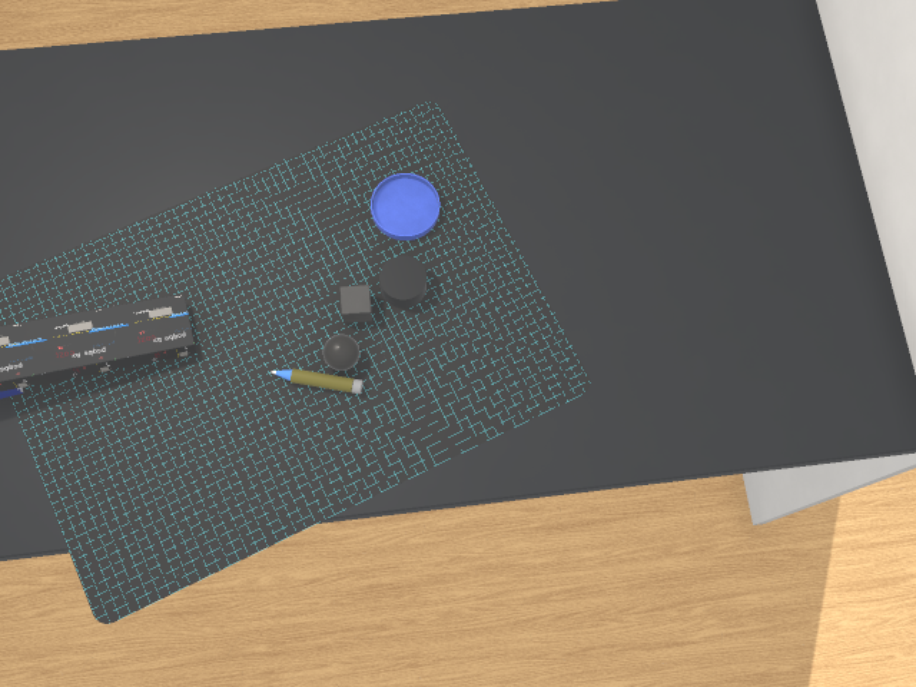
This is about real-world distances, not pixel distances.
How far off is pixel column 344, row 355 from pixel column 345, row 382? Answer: 0.035 m.
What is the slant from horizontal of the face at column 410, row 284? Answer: 0°.
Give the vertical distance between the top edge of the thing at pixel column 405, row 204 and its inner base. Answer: 0.010 m.
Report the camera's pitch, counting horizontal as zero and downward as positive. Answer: 73°.
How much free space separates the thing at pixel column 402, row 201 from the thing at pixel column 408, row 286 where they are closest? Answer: 0.032 m.
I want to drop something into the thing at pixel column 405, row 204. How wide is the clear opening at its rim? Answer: 0.082 m.
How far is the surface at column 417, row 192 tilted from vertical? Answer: 90°.
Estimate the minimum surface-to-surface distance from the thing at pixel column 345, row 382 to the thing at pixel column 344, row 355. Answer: 0.007 m.
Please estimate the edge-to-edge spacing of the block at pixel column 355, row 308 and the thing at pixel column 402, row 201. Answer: 0.078 m.
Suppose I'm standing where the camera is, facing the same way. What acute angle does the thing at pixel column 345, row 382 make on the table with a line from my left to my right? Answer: 9°.
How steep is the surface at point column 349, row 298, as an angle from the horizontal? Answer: 0°.
